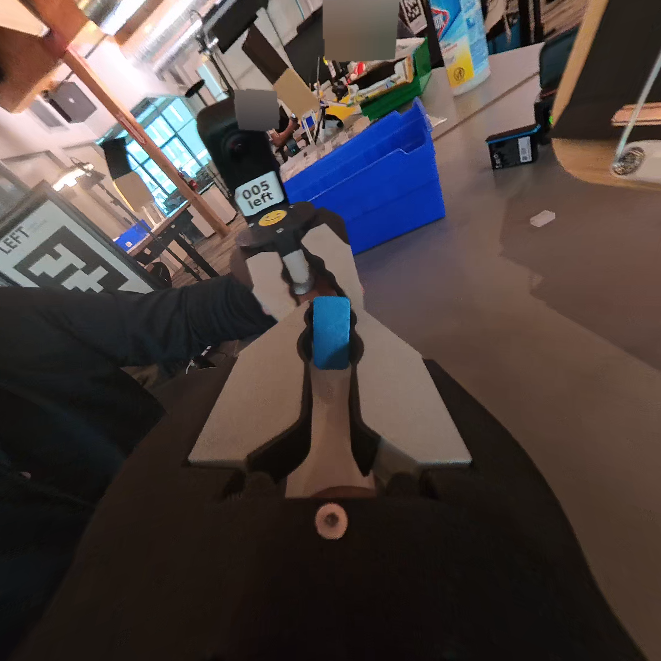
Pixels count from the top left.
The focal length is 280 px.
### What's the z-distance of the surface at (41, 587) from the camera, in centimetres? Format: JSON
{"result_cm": 26.4}

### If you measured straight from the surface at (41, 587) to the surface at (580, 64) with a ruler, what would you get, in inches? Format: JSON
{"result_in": 23.2}

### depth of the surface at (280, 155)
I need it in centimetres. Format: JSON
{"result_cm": 271.9}

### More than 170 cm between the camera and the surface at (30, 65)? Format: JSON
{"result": true}

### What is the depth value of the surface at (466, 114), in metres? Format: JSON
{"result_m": 0.554}

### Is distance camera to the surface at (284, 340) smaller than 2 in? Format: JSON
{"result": false}

